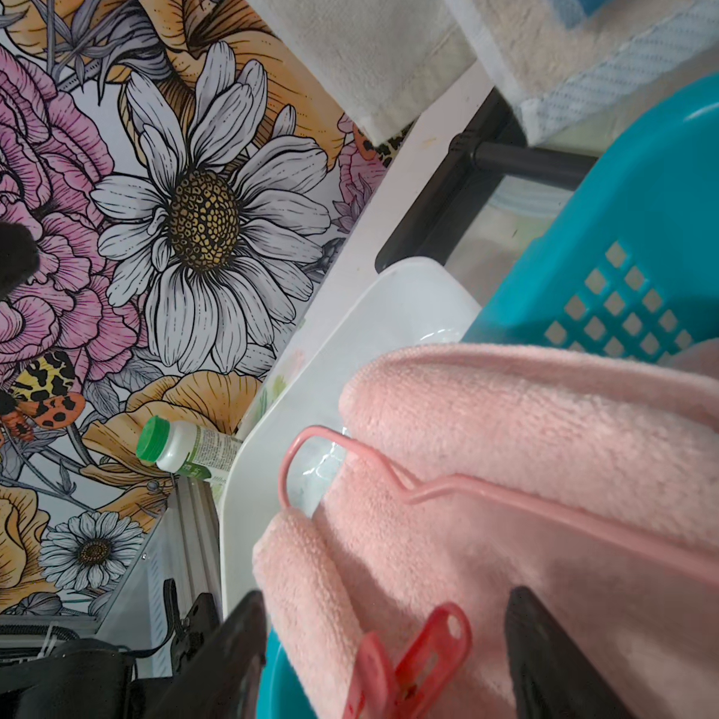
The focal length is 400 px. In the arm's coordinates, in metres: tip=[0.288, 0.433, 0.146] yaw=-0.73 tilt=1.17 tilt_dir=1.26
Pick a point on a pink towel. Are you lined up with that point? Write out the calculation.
Pink towel: pixel (656, 447)
Where the gripper would land, going straight down: (458, 610)
Gap right in the picture ≈ 0.060 m
Gap up in the picture ≈ 0.028 m
Picture right, in the arm's axes = (cos(yaw), sin(yaw)) = (cos(-0.73), sin(-0.73)) = (0.745, -0.667)
Picture up, in the arm's axes = (-sin(yaw), cos(yaw)) = (0.667, 0.745)
Move = gap right × picture right + gap up × picture up = 0.060 × (0.745, -0.667) + 0.028 × (0.667, 0.745) = (0.063, -0.019) m
Goal = tip + move = (0.288, 0.433) + (0.063, -0.019) = (0.351, 0.414) m
Length of the move = √(0.063² + (-0.019)²) = 0.066 m
Lined up (within 0.02 m)? 0.066 ≥ 0.02, so no
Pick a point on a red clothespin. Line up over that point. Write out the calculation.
Red clothespin: pixel (389, 692)
Where the gripper would land, going straight down: (458, 610)
Gap right in the picture ≈ -0.015 m
Gap up in the picture ≈ -0.018 m
Picture right, in the arm's axes = (cos(yaw), sin(yaw)) = (cos(-0.73), sin(-0.73)) = (0.745, -0.667)
Picture up, in the arm's axes = (-sin(yaw), cos(yaw)) = (0.667, 0.745)
Move = gap right × picture right + gap up × picture up = -0.015 × (0.745, -0.667) + (-0.018) × (0.667, 0.745) = (-0.023, -0.003) m
Goal = tip + move = (0.288, 0.433) + (-0.023, -0.003) = (0.265, 0.430) m
Length of the move = √((-0.023)² + (-0.003)²) = 0.023 m
Lined up before moving (within 0.02 m)? 0.023 ≥ 0.02, so no
